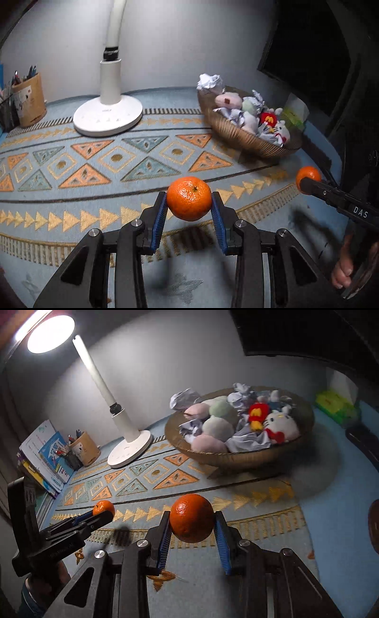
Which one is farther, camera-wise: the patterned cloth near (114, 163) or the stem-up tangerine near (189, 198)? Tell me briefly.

That's the patterned cloth.

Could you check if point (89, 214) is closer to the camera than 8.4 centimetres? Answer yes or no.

no

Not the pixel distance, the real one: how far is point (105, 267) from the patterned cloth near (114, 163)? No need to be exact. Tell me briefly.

It comes to 16 centimetres.

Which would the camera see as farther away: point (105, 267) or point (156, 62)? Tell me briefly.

My answer is point (156, 62).

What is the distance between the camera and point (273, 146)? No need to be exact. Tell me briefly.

Somewhere near 20 centimetres.

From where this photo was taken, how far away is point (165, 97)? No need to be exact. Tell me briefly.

I'd estimate 37 centimetres.

